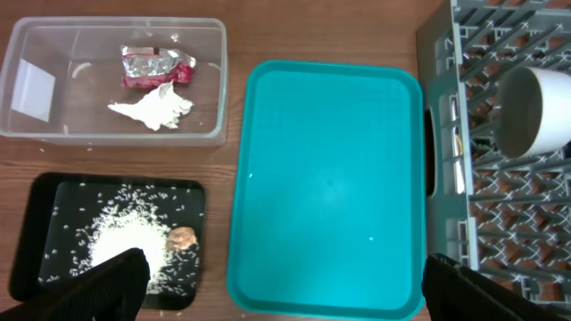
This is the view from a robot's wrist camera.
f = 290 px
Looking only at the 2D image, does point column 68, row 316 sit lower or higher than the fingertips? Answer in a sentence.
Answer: Point column 68, row 316 is lower in the 2D image.
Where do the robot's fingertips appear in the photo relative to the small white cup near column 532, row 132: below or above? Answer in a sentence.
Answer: The robot's fingertips appear below the small white cup near column 532, row 132 in the photo.
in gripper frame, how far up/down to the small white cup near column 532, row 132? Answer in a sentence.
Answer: Move the gripper 0.045 m down.
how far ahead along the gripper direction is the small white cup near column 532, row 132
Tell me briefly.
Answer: Something like 0.246 m.
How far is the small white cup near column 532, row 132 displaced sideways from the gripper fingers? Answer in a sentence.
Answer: It comes to 0.287 m right.
